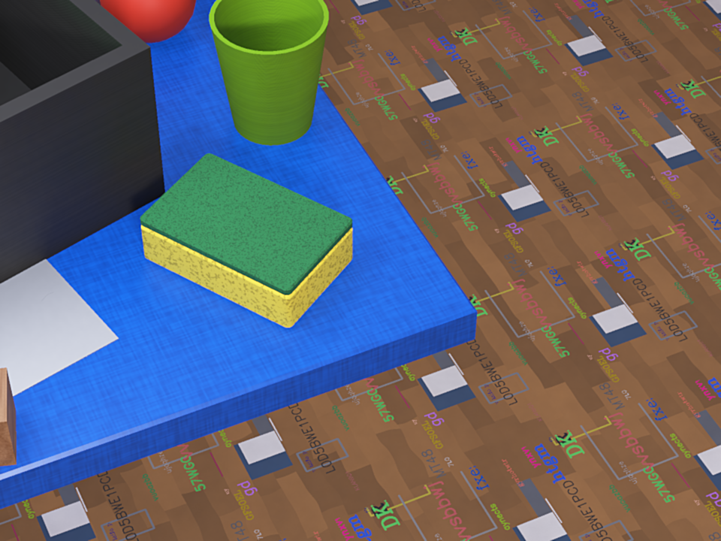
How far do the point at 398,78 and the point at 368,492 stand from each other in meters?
0.63

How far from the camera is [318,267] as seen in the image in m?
1.02

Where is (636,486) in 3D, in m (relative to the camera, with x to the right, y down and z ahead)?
(0.273, 0.214, 1.713)

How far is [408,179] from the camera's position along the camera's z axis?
201.2cm

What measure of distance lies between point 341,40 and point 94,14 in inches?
45.90

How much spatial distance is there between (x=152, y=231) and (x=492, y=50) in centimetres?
119.8

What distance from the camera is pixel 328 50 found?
2173 millimetres

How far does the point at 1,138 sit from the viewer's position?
97.8 centimetres

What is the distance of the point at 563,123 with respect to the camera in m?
2.08

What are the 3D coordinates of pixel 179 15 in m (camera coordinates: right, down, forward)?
(-0.123, -0.173, 1.178)

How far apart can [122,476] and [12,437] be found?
78.0cm

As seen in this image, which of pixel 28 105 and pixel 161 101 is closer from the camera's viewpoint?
pixel 28 105

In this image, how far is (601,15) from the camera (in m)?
2.23

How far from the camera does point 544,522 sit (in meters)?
1.68

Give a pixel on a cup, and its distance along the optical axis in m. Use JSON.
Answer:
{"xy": [270, 78], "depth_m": 1.083}

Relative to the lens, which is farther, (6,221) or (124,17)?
(124,17)

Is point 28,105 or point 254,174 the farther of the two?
point 254,174

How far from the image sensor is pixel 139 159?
106.7 cm
